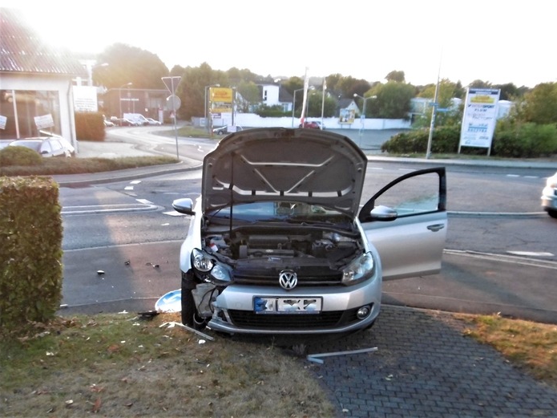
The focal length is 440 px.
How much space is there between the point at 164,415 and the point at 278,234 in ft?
6.70

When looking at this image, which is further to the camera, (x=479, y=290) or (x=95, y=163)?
(x=95, y=163)

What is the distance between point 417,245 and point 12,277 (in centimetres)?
390

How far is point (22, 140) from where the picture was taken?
17829mm

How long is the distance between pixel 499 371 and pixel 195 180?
13.9m

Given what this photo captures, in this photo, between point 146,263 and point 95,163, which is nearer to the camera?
point 146,263

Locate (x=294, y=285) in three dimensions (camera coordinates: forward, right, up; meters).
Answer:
(3.64, 0.13, -0.63)

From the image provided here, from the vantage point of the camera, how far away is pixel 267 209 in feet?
15.3

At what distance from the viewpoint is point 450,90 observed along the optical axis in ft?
134

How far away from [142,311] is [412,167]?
63.7ft

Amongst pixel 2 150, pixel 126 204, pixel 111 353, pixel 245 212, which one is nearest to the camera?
pixel 111 353

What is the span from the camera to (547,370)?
3642 millimetres

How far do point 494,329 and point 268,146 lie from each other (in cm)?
289

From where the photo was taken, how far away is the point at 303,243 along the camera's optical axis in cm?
443

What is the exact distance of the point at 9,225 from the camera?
11.3ft

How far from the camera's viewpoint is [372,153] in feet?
96.8

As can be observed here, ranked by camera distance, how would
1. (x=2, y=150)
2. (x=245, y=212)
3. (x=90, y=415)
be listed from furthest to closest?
(x=2, y=150)
(x=245, y=212)
(x=90, y=415)

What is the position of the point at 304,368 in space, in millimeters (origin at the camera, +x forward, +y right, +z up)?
(3569, 208, -1295)

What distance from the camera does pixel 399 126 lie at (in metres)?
73.3

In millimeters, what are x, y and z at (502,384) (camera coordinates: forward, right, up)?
(3461, 1770, -1384)

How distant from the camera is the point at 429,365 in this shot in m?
3.72

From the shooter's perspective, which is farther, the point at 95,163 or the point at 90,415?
the point at 95,163

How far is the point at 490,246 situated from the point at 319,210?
4627 millimetres
